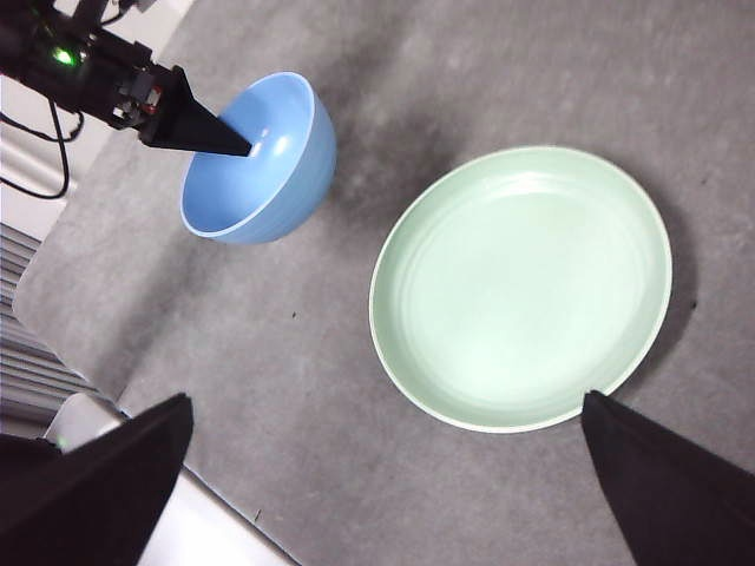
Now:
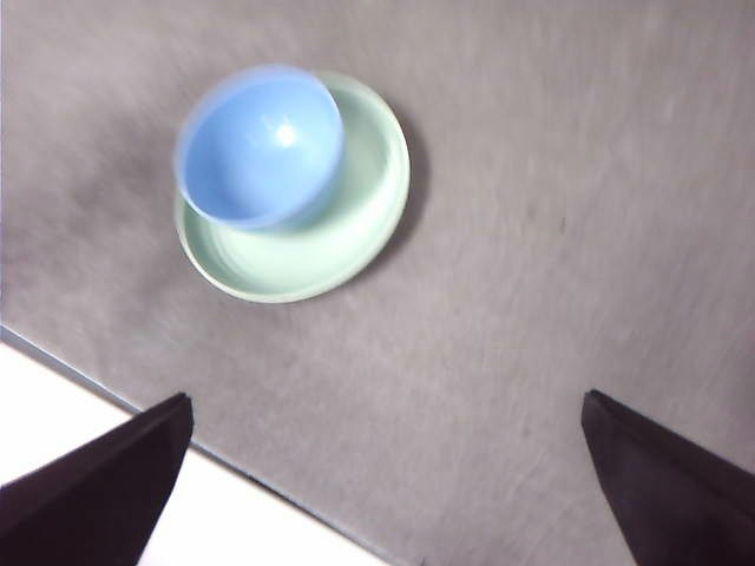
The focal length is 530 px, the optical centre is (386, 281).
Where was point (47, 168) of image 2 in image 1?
[166, 258]
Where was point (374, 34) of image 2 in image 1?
[459, 96]
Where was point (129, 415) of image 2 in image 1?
[222, 511]
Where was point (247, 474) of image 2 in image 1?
out of view
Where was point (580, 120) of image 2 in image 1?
[710, 167]
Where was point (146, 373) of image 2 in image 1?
[239, 467]
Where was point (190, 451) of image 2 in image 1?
[276, 557]
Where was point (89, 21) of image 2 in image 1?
hidden
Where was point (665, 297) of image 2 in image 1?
out of view
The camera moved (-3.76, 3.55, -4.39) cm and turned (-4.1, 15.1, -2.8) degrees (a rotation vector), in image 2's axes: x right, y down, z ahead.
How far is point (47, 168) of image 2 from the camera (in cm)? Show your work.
In image 1: (166, 258)
Lens distortion: small
Without the rotation = (166, 258) rotated by (4.1, -15.1, 2.8) degrees = (-22, 196)
Disparity in x = -22 - 47 = -69 px
Pixels from centre = -22 - 386 = -408 px
Depth = (focal length * move right - pixels from centre * move ahead) / disparity = (530 * (-3.76) - (-408) * (-4.39)) / (-69) = (-1992.8 - 1791.12) / (-69) = -3783.92 / (-69) = 54.8 cm
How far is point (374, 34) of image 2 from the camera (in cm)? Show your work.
In image 1: (459, 96)
Lens distortion: small
Without the rotation = (459, 96) rotated by (4.1, -15.1, 2.8) degrees = (329, 53)
Disparity in x = 329 - 374 = -45 px
Pixels from centre = 329 - 386 = -57 px
Depth = (focal length * move right - pixels from centre * move ahead) / disparity = (530 * (-3.76) - (-57) * (-4.39)) / (-45) = (-1992.8 - 250.23) / (-45) = -2243.03 / (-45) = 49.8 cm
